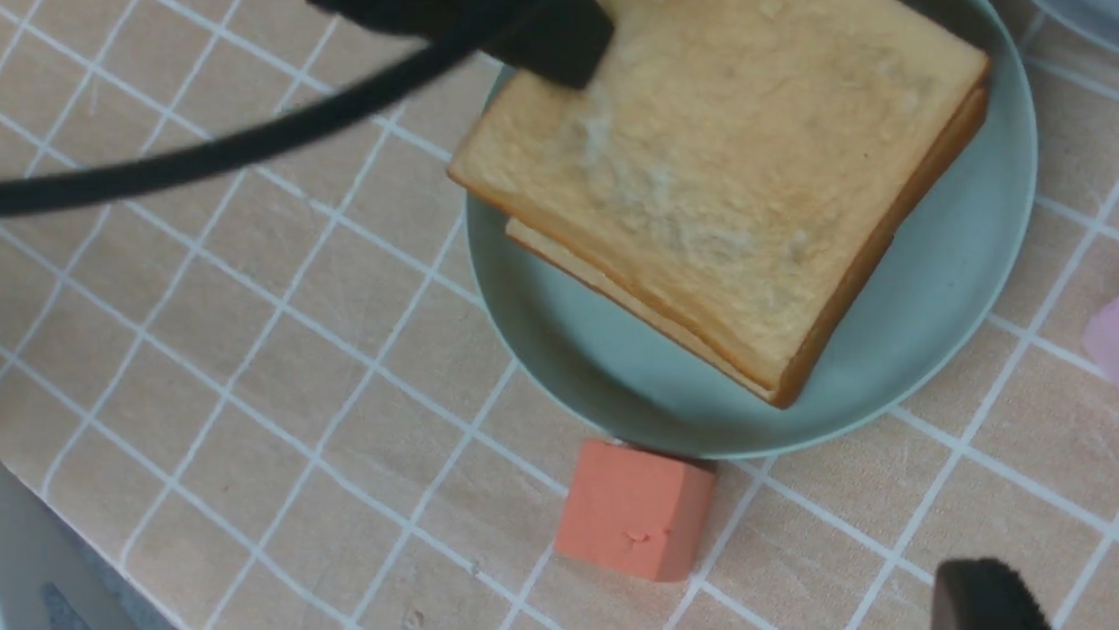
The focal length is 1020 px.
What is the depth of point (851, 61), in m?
0.297
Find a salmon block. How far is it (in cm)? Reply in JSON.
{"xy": [636, 509], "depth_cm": 30.0}
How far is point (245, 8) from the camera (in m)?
0.418
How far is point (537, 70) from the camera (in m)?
0.299
